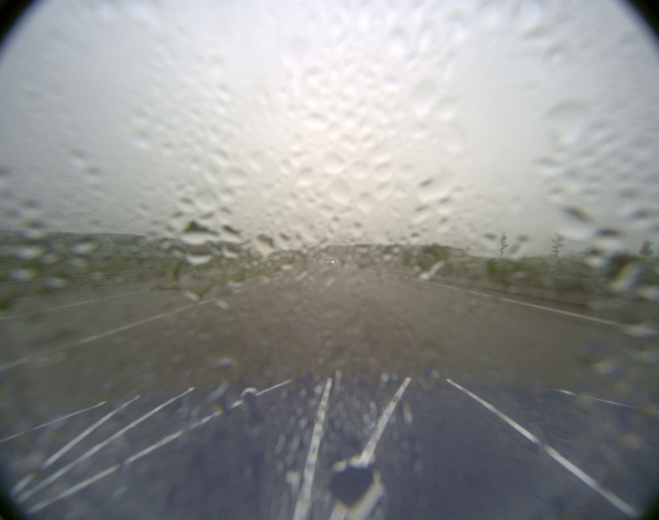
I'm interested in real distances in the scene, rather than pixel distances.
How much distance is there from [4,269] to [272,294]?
19.6 m

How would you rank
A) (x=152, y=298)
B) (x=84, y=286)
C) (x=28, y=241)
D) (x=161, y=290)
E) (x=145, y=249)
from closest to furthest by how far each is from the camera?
(x=152, y=298), (x=161, y=290), (x=84, y=286), (x=28, y=241), (x=145, y=249)

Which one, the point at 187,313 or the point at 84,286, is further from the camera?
the point at 84,286

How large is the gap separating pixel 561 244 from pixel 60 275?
184 ft

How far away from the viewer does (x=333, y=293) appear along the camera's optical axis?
11.4 m

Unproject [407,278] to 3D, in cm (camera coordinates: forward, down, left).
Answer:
(1816, 128, -599)

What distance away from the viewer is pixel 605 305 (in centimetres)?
604

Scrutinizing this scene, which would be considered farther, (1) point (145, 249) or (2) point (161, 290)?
(1) point (145, 249)

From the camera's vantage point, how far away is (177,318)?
23.8 ft

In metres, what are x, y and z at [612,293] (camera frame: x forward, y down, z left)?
(6.01, 0.81, -7.32)

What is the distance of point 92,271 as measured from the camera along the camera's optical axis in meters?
21.5

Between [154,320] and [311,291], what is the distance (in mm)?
6937

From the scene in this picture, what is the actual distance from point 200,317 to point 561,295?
11.3 meters

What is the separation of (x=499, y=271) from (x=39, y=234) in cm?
3309

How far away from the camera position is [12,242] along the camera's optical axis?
57.2 ft

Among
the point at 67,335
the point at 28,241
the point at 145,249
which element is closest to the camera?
the point at 67,335

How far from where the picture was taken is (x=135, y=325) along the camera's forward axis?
6.52 m

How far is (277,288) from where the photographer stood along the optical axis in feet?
48.3

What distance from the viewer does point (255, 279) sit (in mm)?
21893

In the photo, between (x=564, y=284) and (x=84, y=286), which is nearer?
(x=564, y=284)

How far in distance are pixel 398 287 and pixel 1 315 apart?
16.4m

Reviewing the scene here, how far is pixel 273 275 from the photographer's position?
26.6 meters

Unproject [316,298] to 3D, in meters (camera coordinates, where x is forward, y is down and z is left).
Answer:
(10.27, 1.58, 0.61)
